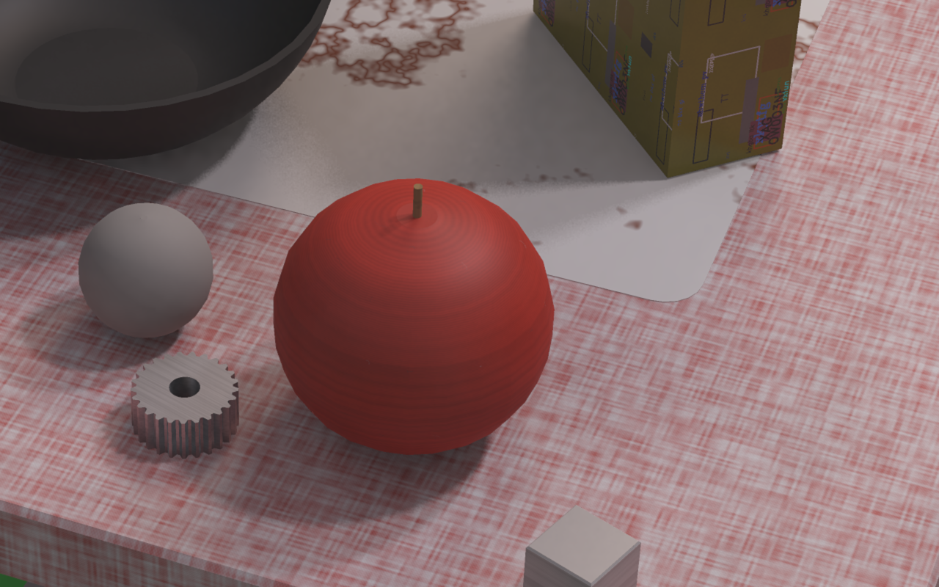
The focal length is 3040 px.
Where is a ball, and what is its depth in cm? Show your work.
Location: (145, 270)
Opposite edges: (78, 270), (213, 270)
Size in the image = 213 - 78 = 135 px
Actual size ~ 3.9 cm
Distance = focal length * actual size / size in the image = 3040 * 3.9 / 135 = 87.8 cm
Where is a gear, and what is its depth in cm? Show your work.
Location: (185, 405)
Opposite edges: (131, 405), (238, 405)
Size in the image = 238 - 131 = 107 px
Actual size ~ 3.0 cm
Distance = focal length * actual size / size in the image = 3040 * 3.0 / 107 = 85.2 cm
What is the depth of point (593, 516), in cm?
82.5
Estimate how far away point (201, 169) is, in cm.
97.0
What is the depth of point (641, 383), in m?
0.900
